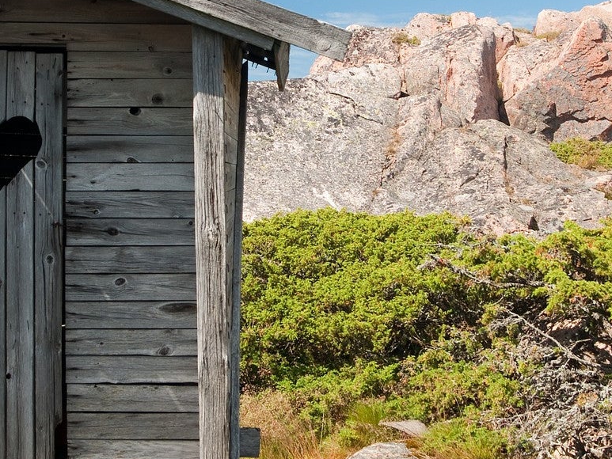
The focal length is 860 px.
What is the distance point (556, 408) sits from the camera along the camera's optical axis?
6912 millimetres

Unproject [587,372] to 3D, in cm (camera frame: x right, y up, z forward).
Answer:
(229, -115, 704)

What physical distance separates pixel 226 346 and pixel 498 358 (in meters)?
3.96

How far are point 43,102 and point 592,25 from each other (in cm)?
1898

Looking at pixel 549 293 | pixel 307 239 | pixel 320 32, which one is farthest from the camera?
pixel 307 239

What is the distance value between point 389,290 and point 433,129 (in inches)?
210

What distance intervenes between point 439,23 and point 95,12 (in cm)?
3130

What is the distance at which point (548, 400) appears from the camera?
23.2ft

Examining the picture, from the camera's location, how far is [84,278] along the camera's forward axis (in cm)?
482

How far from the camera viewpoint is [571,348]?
7168 mm

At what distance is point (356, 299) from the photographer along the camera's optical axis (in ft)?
28.4

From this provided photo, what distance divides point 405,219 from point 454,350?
2.33 m

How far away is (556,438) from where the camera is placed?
21.8 feet

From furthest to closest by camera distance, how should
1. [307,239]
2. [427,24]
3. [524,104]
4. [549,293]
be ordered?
[427,24] > [524,104] > [307,239] > [549,293]

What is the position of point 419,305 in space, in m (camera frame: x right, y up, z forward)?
(1.10, -0.73, 8.43)

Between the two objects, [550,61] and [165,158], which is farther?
[550,61]

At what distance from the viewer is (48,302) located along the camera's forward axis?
4.83m

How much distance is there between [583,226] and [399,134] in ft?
10.6

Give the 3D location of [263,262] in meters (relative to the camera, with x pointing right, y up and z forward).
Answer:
(-0.47, -0.36, 9.60)

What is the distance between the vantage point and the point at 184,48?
4.73m

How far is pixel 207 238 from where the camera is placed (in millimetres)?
4063

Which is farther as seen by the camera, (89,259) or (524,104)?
(524,104)

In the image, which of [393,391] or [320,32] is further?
[393,391]
